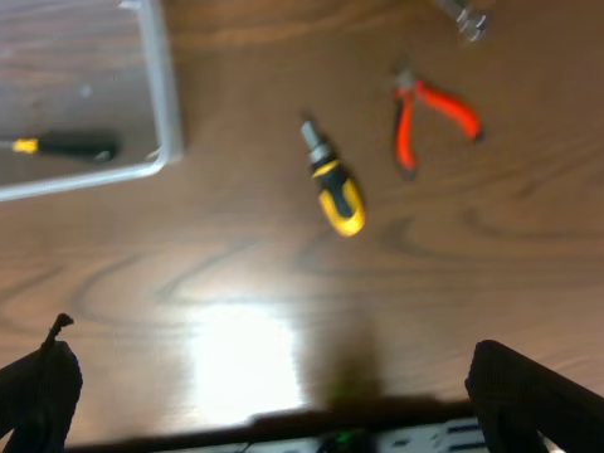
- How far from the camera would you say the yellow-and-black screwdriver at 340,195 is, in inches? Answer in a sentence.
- I'd say 14.6 inches.
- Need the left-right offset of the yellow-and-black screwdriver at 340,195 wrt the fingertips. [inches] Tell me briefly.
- For the yellow-and-black screwdriver at 340,195: 2.4 inches to the right.
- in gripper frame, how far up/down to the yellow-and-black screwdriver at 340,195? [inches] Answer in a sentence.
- The up/down move of the end effector in its own frame that lines it up with the yellow-and-black screwdriver at 340,195 is 2.3 inches down.
